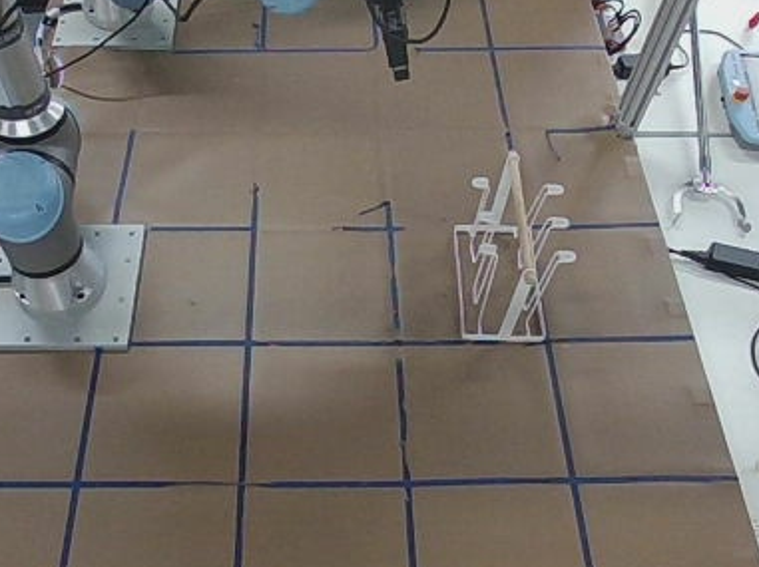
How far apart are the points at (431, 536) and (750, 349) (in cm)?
67.8
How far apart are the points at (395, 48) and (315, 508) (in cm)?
63.2
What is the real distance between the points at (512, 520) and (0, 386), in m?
0.80
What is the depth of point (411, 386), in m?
1.14
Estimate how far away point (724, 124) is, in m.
1.50
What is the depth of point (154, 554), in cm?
101.2
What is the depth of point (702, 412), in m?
1.11
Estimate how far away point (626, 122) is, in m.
1.38
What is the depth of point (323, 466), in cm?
107.6
